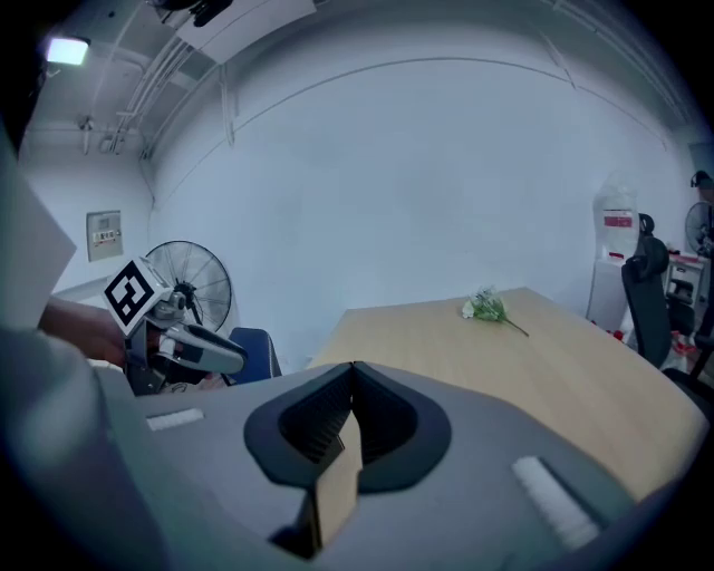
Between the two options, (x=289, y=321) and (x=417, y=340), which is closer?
(x=417, y=340)

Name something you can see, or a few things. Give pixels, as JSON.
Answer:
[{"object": "small wall plate", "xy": [104, 236]}]

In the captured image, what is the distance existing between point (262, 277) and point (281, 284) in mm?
161

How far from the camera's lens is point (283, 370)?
123.3 cm

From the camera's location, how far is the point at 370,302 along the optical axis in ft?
2.991

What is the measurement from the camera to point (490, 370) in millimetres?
325

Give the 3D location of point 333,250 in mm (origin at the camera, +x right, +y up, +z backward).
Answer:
(-104, 165, -893)

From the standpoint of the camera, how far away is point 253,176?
2.957 feet

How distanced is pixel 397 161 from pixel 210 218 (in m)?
1.409

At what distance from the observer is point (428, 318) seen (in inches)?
26.32

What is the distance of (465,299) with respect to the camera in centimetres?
74.4

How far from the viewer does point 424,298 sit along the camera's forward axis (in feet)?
2.736

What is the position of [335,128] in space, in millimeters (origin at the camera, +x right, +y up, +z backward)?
(-92, 823, -727)

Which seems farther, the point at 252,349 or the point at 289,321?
the point at 289,321

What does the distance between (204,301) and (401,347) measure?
1.772m

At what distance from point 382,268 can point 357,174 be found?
494 millimetres

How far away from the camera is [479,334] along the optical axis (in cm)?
47.8

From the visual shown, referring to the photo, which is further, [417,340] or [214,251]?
[214,251]
